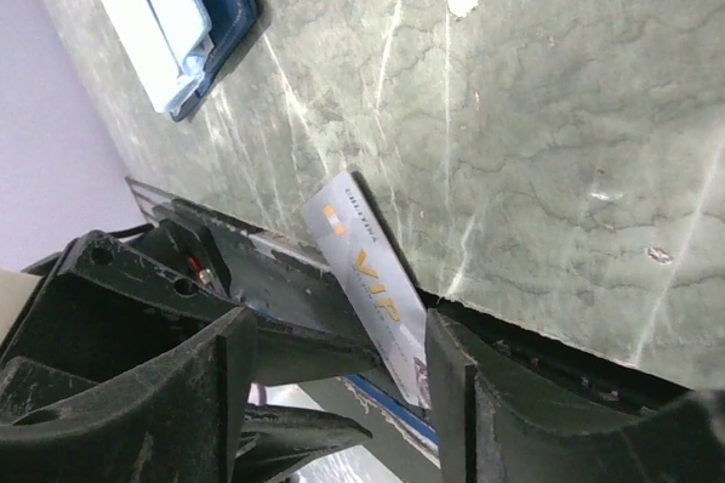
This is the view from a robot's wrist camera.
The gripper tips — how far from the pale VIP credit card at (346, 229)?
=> 4.0 cm
